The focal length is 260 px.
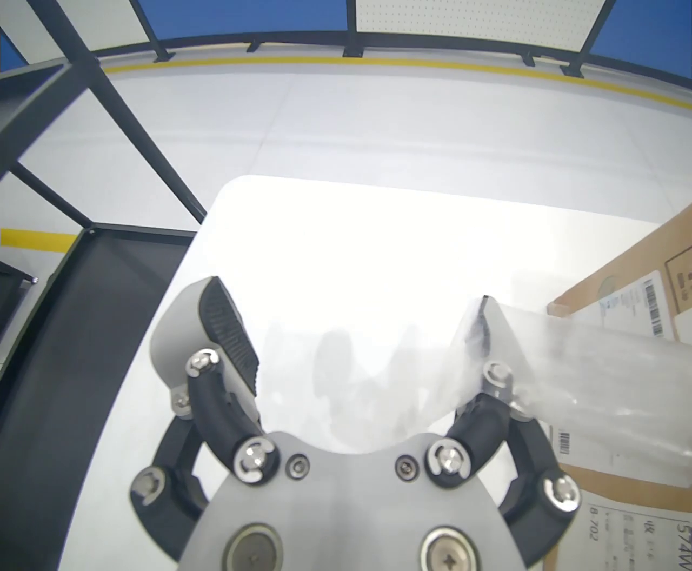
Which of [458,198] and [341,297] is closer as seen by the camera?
[341,297]

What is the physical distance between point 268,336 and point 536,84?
2.225 metres

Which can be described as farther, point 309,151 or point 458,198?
point 309,151

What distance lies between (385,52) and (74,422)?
237.6cm

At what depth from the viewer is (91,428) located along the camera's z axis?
1.363 feet

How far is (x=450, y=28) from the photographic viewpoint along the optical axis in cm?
154.0

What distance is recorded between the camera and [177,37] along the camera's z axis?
175.2 cm

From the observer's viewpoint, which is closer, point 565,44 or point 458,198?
point 458,198

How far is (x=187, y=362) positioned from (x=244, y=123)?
1729 millimetres

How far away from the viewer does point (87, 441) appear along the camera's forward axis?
1.331ft

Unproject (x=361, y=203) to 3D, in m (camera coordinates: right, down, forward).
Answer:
(0.009, -0.088, 0.275)

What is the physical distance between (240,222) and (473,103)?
1.734 meters

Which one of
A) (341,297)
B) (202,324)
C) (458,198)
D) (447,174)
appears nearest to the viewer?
(202,324)

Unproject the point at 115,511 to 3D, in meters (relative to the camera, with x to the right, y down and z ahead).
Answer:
(-0.169, 0.161, 0.165)

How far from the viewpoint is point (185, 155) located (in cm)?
129.5

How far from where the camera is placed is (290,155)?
4.195 feet

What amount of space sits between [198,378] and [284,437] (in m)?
0.029

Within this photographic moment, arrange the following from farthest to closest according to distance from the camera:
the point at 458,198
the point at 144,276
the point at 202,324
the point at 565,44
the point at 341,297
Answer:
the point at 565,44 → the point at 144,276 → the point at 458,198 → the point at 341,297 → the point at 202,324

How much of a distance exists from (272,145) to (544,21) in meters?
1.836

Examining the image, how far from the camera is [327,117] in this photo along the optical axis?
1410mm

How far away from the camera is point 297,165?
4.092 feet

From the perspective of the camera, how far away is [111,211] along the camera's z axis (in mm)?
1107

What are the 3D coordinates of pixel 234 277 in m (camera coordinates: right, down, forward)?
(-0.112, -0.008, 0.244)
